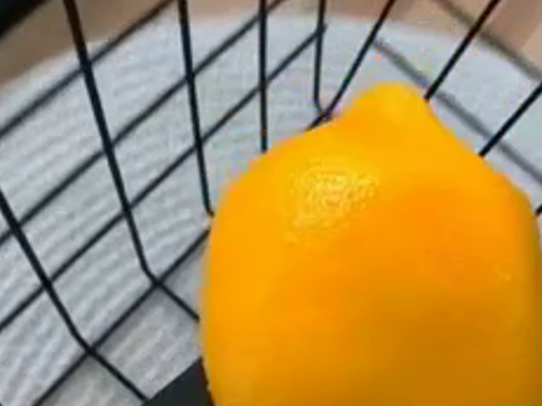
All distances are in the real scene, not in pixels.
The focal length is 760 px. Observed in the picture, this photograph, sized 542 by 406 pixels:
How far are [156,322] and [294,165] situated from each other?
151 mm

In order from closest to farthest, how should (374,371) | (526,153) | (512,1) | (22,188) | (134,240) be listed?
(374,371), (134,240), (22,188), (526,153), (512,1)

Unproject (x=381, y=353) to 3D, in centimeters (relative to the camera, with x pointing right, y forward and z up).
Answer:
(1.2, 8.0, -1.6)

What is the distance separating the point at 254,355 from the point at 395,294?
0.056ft

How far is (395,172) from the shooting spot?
86mm

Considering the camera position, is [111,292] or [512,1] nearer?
[111,292]

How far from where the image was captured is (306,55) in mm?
282

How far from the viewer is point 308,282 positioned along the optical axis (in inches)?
3.23

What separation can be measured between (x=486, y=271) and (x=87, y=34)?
8.57 inches

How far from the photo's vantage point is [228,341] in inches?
3.43

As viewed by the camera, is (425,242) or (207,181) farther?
(207,181)

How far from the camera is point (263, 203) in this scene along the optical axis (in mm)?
90

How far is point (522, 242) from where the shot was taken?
0.284 ft

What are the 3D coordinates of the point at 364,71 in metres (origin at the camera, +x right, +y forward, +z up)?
(0.035, 0.282, 0.048)

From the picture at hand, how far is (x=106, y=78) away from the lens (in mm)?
262

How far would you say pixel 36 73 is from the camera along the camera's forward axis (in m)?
0.259

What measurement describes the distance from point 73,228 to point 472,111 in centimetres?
14.9

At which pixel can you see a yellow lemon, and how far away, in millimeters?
[374, 388], 80 millimeters
